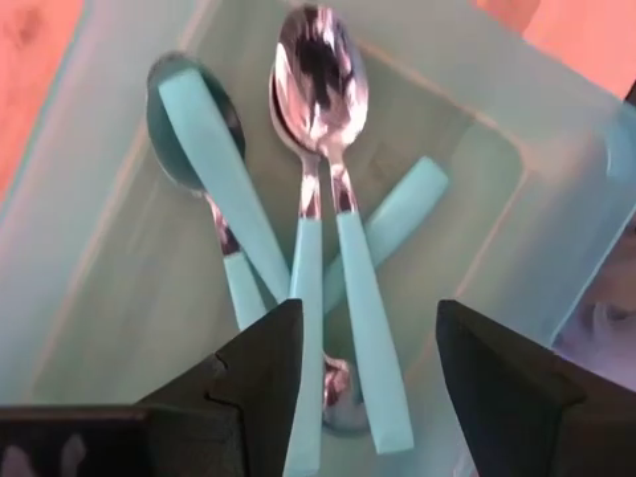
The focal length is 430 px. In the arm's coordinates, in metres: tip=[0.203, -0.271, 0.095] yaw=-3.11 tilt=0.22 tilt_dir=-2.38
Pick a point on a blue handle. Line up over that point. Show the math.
Blue handle: pixel (379, 372)
Where the gripper would land: (326, 249)
Offset right in the image: about 0.019 m
Offset up in the image: about -0.051 m
Image right, in the arm's axes = (cos(yaw), sin(yaw)) = (cos(-3.11), sin(-3.11)) = (-1.000, -0.032)
Image up, in the arm's axes = (-sin(yaw), cos(yaw)) = (0.032, -1.000)
Move = offset right * image right + offset up * image up = 0.019 * (-1.000, -0.032) + (-0.051) * (0.032, -1.000) = (-0.021, 0.050) m
Target = tip + move = (0.203, -0.271) + (-0.021, 0.050) = (0.182, -0.221) m
Distance to move = sqrt((-0.021)^2 + 0.050^2) = 0.054 m
Lined up already (within 0.02 m)? 0.054 >= 0.02, so no
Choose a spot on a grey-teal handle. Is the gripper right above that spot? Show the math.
Grey-teal handle: pixel (410, 203)
Where the gripper would land: (326, 249)
Offset right in the image: about 0.041 m
Offset up in the image: about 0.018 m
Image right, in the arm's axes = (cos(yaw), sin(yaw)) = (cos(-3.11), sin(-3.11)) = (-1.000, -0.032)
Image up, in the arm's axes = (-sin(yaw), cos(yaw)) = (0.032, -1.000)
Move = offset right * image right + offset up * image up = 0.041 * (-1.000, -0.032) + 0.018 * (0.032, -1.000) = (-0.040, -0.019) m
Target = tip + move = (0.203, -0.271) + (-0.040, -0.019) = (0.163, -0.290) m
Distance to move = sqrt((-0.040)^2 + (-0.019)^2) = 0.044 m
Lined up (within 0.02 m)? 0.044 >= 0.02, so no
